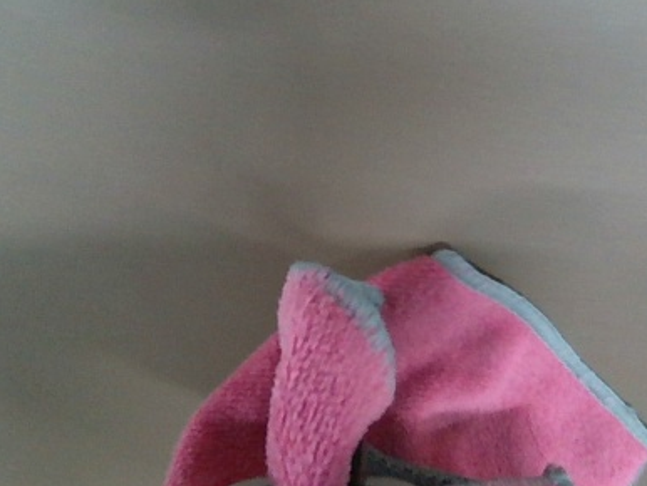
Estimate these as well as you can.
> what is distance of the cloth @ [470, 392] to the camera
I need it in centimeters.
18.0 cm.
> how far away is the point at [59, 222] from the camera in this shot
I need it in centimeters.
20.9 cm.
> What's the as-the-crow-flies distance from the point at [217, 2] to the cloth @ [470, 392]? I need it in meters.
0.126 m.
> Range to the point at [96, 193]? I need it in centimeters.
20.3 cm.
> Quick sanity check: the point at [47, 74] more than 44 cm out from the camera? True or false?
False.
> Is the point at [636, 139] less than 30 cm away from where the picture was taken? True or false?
True.
